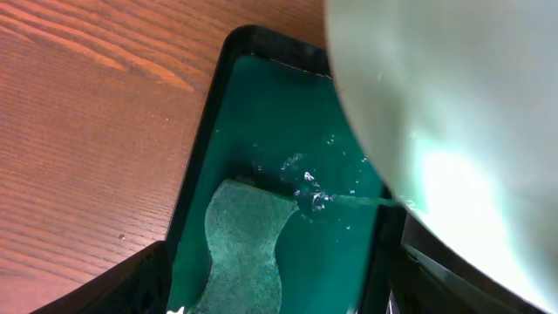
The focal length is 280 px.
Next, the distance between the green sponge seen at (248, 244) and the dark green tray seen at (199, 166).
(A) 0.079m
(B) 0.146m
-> (A) 0.079m
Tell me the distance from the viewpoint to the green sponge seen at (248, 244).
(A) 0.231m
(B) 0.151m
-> (A) 0.231m
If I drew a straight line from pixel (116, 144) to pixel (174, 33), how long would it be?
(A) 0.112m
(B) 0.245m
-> (A) 0.112m
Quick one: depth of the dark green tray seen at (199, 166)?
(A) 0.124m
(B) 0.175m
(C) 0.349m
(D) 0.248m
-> (D) 0.248m
